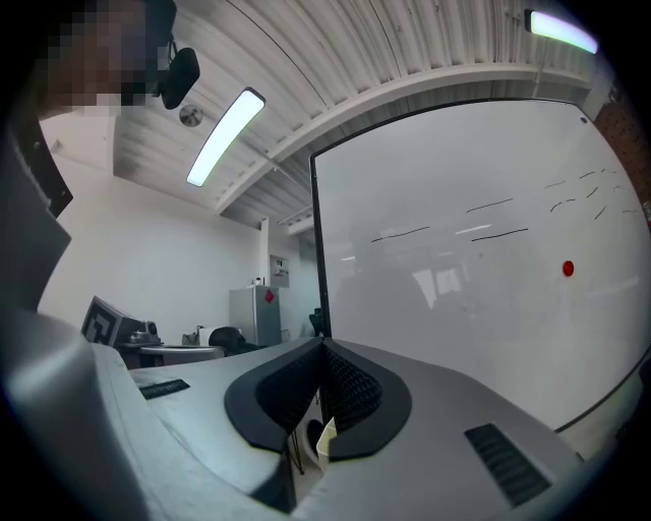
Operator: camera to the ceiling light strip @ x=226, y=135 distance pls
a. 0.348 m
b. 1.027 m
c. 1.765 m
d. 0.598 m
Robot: b. 1.027 m
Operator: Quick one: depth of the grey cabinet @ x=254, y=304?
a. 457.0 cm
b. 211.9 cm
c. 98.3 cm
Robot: b. 211.9 cm
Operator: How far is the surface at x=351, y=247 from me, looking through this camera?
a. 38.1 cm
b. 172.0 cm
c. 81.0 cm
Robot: a. 38.1 cm
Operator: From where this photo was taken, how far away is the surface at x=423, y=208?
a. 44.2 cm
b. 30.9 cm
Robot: b. 30.9 cm
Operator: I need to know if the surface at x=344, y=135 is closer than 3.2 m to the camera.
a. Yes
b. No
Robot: a. Yes
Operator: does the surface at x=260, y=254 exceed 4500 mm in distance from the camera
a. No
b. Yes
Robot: a. No
